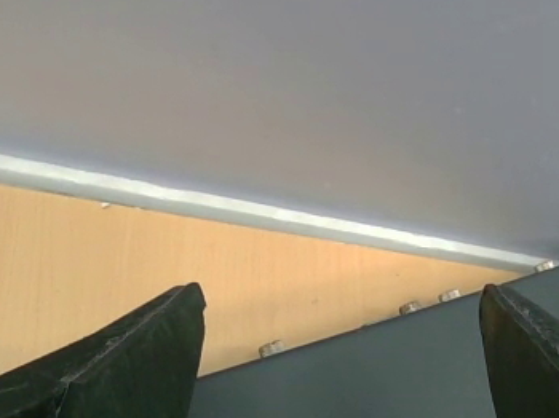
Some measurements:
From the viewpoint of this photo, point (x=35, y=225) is 10 in away.
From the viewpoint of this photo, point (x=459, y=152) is 10 in away.
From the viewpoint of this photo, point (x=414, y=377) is 9 in away.
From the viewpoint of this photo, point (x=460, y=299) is 10 in away.
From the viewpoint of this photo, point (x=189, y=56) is 8 in away.
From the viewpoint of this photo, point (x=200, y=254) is 10 in away.
